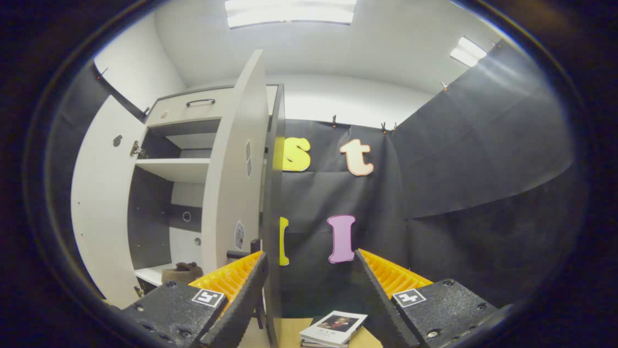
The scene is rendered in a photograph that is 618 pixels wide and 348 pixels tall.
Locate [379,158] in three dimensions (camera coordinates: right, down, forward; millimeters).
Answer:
(436, -110, 1029)

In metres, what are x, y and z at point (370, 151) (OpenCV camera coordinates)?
(0.381, -0.161, 1.048)

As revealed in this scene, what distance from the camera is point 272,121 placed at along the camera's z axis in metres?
0.460

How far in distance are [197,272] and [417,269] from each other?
103.9cm

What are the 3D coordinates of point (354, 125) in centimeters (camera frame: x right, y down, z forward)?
(31.4, -38.9, 116.4)

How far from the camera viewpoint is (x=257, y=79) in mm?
252

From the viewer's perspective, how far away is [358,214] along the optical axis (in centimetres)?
88.8

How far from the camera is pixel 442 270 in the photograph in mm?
551

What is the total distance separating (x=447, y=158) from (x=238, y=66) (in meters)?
2.290

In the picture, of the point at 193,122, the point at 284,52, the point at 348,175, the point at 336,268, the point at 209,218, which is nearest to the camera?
the point at 209,218

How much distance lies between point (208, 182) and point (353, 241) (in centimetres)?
85.2

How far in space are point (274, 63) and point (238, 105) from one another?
2160 mm

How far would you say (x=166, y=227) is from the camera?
54.4cm

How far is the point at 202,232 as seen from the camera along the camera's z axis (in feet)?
0.436

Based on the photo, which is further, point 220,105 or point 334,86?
point 334,86

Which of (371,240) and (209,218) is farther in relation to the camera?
(371,240)

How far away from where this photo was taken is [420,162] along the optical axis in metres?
0.850

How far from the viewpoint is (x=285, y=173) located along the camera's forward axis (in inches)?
37.74

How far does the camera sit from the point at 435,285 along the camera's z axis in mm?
58

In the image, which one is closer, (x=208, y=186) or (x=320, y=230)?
(x=208, y=186)

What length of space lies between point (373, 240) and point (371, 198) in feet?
0.878

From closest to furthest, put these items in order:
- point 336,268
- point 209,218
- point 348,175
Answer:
point 209,218 < point 336,268 < point 348,175

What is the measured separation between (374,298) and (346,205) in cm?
84.8
